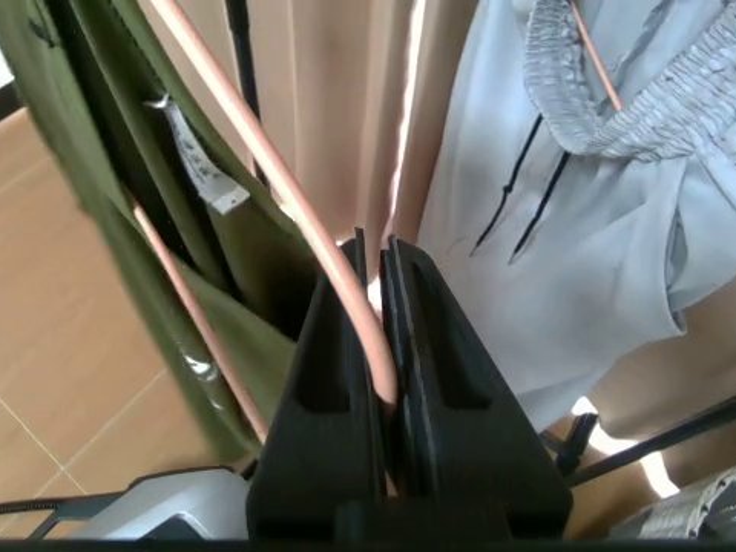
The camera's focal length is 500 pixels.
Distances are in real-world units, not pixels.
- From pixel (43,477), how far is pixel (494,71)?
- 126.0 centimeters
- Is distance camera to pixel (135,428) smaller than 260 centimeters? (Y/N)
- Y
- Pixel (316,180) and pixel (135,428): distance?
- 73.9 centimeters
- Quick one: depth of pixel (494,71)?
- 58.3 centimeters
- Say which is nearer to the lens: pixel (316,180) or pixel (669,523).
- Pixel (669,523)
